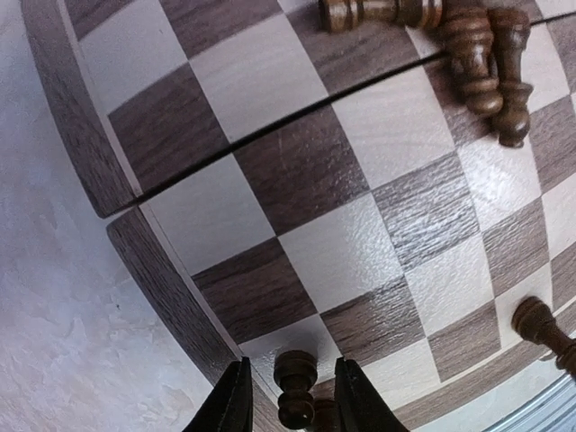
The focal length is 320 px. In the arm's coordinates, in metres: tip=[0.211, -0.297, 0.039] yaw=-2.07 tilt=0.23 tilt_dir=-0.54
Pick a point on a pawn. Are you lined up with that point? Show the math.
Pawn: pixel (510, 22)
Going straight down, the gripper lands at: (292, 366)
Error right in the image ≈ 0.064 m
Error up in the image ≈ 0.109 m
Image right, in the arm's axes = (cos(yaw), sin(yaw)) = (cos(-2.07), sin(-2.07)) = (-0.479, -0.878)
Image up, in the arm's axes = (-sin(yaw), cos(yaw)) = (0.878, -0.479)
Move = error right × image right + error up × image up = 0.064 × (-0.479, -0.878) + 0.109 × (0.878, -0.479) = (0.065, -0.108) m
Target = tip + move = (0.211, -0.297) + (0.065, -0.108) = (0.276, -0.405) m
Distance to move = √(0.065² + (-0.108)²) = 0.126 m
Lined up (within 0.02 m)? 0.126 ≥ 0.02, so no
